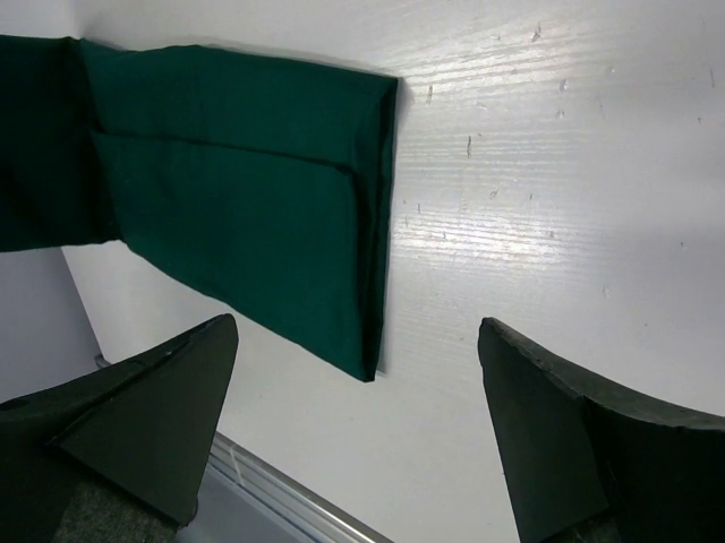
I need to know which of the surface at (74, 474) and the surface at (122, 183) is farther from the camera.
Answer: surface at (122, 183)
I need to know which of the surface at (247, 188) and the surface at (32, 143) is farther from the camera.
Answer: surface at (32, 143)
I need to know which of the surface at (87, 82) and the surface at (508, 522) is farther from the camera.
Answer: surface at (87, 82)
